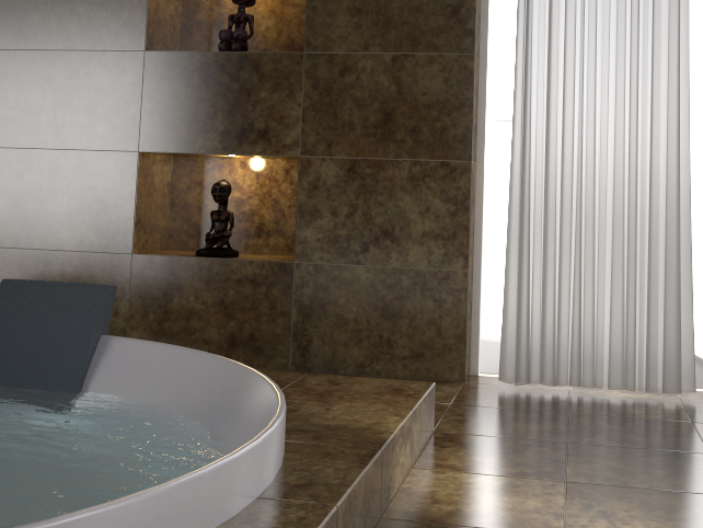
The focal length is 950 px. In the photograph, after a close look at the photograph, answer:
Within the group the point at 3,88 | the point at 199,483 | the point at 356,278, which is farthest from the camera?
the point at 3,88

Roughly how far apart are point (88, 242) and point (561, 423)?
1766 millimetres

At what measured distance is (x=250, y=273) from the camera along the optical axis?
3.29 metres

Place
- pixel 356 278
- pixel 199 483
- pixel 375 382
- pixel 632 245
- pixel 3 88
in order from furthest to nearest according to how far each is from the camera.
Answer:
pixel 3 88, pixel 356 278, pixel 632 245, pixel 375 382, pixel 199 483

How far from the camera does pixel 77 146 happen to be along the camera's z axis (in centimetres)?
341

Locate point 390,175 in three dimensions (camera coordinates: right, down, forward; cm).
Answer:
(13, -29, 315)

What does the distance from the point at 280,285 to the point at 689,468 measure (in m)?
1.51

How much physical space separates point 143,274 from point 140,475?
1.68 meters

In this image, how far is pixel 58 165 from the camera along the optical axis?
3.43 m

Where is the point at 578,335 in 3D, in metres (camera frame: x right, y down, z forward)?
(0.71, 0.22, 2.98)

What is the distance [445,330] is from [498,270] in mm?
2470

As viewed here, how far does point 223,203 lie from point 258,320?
44cm

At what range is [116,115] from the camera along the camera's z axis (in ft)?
11.1

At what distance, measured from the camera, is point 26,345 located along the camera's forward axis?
251 cm

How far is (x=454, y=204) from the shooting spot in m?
3.11

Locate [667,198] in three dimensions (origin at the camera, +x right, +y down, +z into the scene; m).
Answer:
(0.98, -0.20, 2.89)

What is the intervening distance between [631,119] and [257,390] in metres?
1.57

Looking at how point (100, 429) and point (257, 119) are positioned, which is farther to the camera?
point (257, 119)

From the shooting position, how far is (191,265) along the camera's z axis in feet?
10.9

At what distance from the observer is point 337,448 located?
1.83 meters

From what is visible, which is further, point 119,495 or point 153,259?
point 153,259

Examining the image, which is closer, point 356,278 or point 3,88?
point 356,278

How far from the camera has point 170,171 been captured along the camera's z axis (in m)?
3.62
